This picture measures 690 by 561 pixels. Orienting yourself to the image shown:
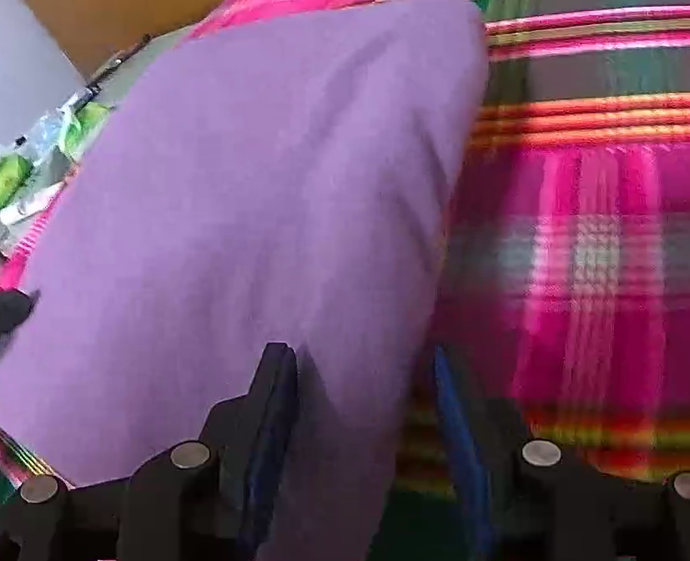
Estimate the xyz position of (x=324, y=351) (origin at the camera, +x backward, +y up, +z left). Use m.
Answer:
(-0.131, -0.018, 0.005)

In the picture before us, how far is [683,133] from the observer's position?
6.22 inches

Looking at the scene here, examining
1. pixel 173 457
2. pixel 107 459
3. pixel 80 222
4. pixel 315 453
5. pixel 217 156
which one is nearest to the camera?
pixel 173 457

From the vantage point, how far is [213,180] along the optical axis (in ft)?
0.590

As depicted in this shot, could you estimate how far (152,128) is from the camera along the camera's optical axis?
218 mm

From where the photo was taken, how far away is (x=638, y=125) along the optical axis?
0.170m

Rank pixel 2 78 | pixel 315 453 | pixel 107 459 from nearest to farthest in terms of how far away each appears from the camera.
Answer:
pixel 315 453, pixel 107 459, pixel 2 78

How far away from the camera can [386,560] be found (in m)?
0.131

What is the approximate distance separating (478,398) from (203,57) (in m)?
0.210

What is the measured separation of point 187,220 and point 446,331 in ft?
0.318

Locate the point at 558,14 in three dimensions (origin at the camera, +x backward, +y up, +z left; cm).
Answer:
(-23.1, 14.0, -11.5)

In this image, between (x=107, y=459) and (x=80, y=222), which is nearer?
(x=107, y=459)

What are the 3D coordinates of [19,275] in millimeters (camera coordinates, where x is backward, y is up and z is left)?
(-340, -3, 251)

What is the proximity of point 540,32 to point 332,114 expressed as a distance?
138 mm

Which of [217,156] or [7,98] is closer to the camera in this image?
[217,156]

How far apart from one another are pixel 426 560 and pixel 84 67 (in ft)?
5.436

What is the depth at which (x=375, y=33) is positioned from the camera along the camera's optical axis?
18.3 cm

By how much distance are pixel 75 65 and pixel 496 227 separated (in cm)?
163.5

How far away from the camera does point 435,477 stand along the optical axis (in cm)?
13.9

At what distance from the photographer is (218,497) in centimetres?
7.8

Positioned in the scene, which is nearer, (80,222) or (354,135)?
(354,135)

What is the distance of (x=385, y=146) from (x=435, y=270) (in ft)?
0.133

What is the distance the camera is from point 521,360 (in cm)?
14.7
